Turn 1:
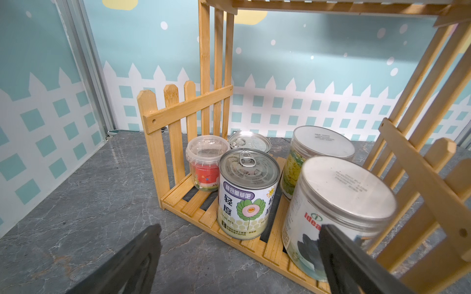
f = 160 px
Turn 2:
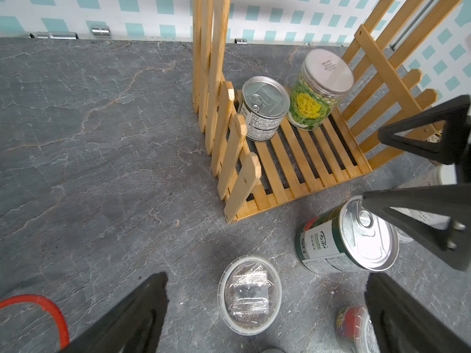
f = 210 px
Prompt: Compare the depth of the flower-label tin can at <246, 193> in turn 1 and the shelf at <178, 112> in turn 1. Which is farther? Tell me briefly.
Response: Probably the shelf.

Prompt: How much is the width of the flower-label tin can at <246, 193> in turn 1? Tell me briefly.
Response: Maybe 65 mm.

